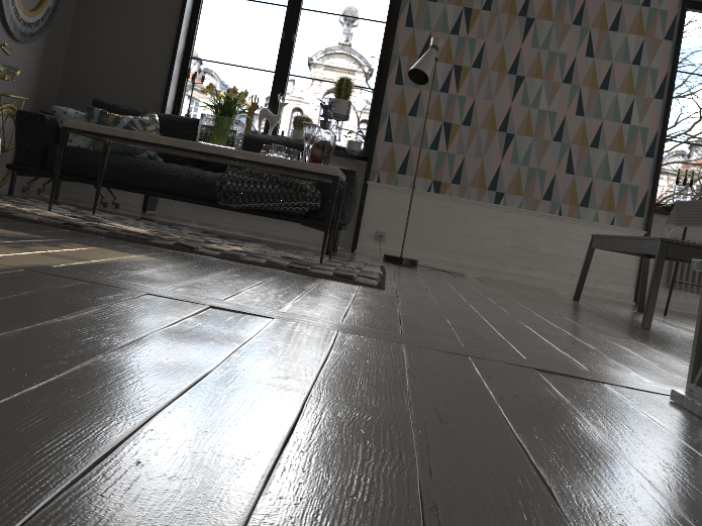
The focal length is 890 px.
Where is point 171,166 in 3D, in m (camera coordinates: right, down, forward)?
(-1.19, -0.64, 5.87)

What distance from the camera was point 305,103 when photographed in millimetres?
38208

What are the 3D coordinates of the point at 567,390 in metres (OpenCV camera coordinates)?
(0.45, 0.26, 1.93)

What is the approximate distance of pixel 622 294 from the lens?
733 cm

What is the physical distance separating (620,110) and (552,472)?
6591mm

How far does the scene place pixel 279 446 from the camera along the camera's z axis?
1057 mm

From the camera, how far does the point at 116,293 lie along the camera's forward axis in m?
2.09

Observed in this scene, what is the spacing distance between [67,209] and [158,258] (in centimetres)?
219

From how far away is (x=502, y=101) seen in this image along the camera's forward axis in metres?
7.33

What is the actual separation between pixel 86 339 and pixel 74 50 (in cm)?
659

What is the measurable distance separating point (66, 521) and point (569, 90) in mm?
7069

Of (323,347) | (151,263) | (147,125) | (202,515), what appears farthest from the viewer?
(147,125)

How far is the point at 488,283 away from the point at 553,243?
135 cm

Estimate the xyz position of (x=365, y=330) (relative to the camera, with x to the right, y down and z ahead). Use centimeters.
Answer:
(3, 17, 227)

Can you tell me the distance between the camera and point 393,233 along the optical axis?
740 cm

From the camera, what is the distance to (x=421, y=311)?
3.10m

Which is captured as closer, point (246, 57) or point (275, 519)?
point (275, 519)

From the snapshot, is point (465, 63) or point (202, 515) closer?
point (202, 515)

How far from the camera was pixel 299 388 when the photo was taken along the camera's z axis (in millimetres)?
1410

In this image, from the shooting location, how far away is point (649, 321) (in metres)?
4.44

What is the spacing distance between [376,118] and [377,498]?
6.56 m

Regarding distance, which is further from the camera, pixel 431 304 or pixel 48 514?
pixel 431 304

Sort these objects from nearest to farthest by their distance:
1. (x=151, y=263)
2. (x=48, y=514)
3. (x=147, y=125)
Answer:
1. (x=48, y=514)
2. (x=151, y=263)
3. (x=147, y=125)
